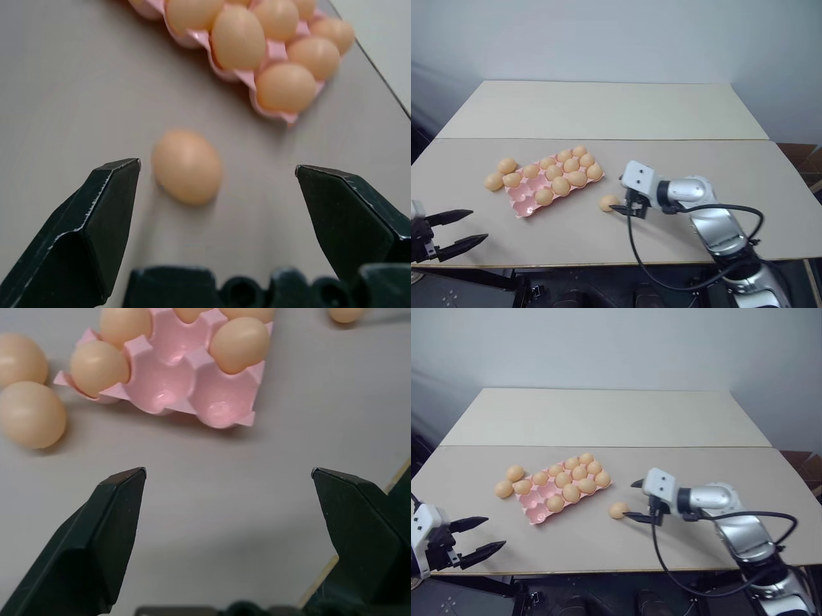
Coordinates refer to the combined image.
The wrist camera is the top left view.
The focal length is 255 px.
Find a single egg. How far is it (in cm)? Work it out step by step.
Location: (187, 166)
Edges: (160, 140), (216, 195)
Apparent size = √((216 − 160)² + (195 − 140)²) = 78 px
Physical size ≈ 4.5 cm
Distance = focal length × physical size / apparent size = 255 × 4.5 / 78 = 14.7 cm
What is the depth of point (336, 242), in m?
0.08
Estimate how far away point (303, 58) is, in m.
0.20
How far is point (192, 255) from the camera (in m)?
0.14
